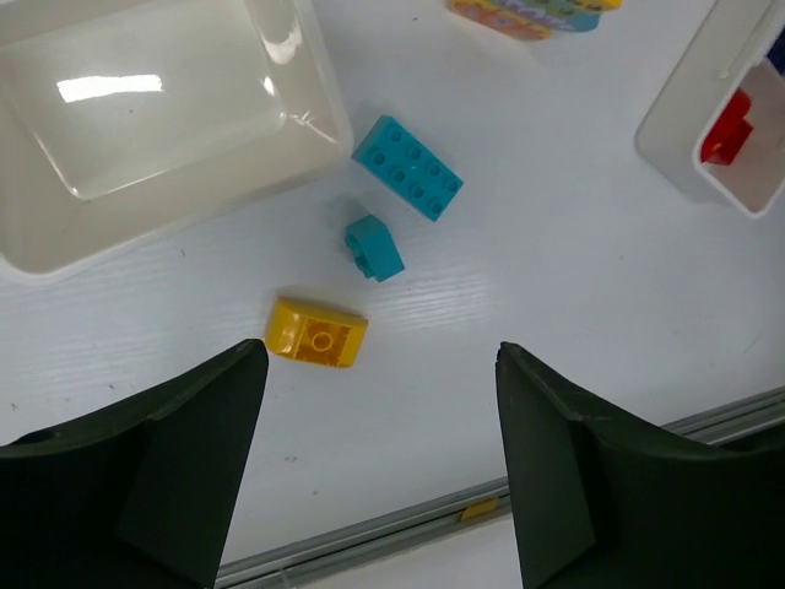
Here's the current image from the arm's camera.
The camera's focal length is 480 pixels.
how wide the chunky cyan studded plastic brick located at (390, 153) is?
a. 1.7 cm
b. 3.2 cm
Answer:
b
How far away from the viewer does the chunky cyan studded plastic brick located at (390, 153) sit?
a. 13.2 cm
b. 59.5 cm
c. 6.2 cm
d. 28.0 cm
Answer:
d
What's the depth to the long white divided plastic tray located at (153, 113)?
a. 72.0 cm
b. 42.2 cm
c. 14.6 cm
d. 24.8 cm
Answer:
d
